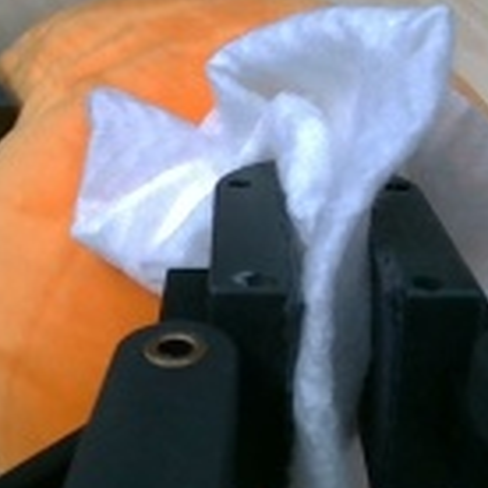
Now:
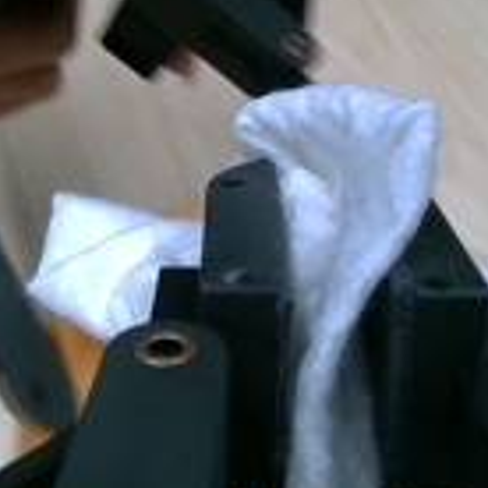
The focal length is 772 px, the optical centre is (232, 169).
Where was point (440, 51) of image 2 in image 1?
out of view
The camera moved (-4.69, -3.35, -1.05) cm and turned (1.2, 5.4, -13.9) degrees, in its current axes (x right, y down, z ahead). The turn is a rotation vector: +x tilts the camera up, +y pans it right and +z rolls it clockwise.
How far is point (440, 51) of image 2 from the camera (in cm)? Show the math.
Match in image 1: out of view, so can't triangulate
Estimated depth ≈ 35.3 cm
